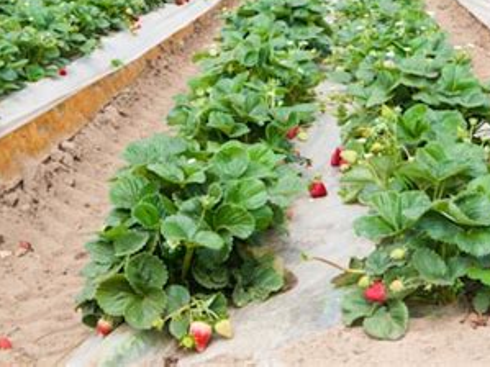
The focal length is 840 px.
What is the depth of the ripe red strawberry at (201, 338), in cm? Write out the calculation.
Endpoints: (201, 321), (201, 352)
Actual size ≈ 11.8 cm
Size in the image = 352 - 321 = 31 px
Distance from the camera = focal length · actual size / size in the image = 840 · 11.8 / 31 = 319.7 cm
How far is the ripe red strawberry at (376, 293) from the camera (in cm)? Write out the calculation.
Endpoints: (363, 291), (387, 291)
Actual size ≈ 8.9 cm
Size in the image = 387 - 363 = 24 px
Distance from the camera = focal length · actual size / size in the image = 840 · 8.9 / 24 = 311.5 cm
